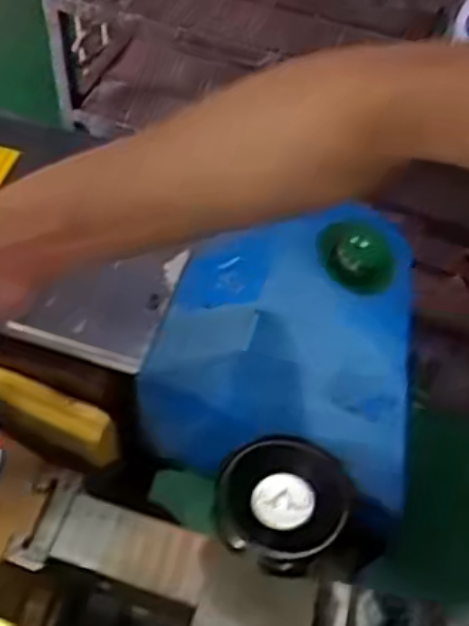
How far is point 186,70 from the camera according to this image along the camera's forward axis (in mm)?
1300

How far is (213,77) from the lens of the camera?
1.321 metres

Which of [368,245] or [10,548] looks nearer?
[10,548]

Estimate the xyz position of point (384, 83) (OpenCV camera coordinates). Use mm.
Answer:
(70, -108, 390)

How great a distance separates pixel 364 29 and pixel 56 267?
0.804m

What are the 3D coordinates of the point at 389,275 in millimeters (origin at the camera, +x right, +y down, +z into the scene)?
(107, -27, 592)

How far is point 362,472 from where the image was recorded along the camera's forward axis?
52.7 centimetres

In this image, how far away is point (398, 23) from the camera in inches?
43.94

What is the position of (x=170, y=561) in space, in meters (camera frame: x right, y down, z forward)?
(-0.038, 0.141, 0.495)

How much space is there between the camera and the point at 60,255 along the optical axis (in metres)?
0.426

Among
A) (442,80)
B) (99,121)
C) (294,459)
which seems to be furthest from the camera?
(99,121)

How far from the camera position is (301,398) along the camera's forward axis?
539 mm

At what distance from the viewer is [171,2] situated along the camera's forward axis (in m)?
1.123

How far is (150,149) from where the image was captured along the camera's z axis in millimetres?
406

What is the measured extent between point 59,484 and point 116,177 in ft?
0.692

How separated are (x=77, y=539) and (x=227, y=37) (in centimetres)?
74.7

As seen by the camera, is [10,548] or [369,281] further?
[369,281]

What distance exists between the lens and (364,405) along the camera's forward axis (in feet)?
1.801

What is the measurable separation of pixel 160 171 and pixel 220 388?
168 millimetres

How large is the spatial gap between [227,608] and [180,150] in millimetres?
246

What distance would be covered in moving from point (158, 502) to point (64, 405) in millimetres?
273

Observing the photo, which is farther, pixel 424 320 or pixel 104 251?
pixel 424 320

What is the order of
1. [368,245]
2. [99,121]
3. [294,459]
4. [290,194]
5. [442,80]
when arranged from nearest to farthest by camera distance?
[442,80] → [290,194] → [294,459] → [368,245] → [99,121]
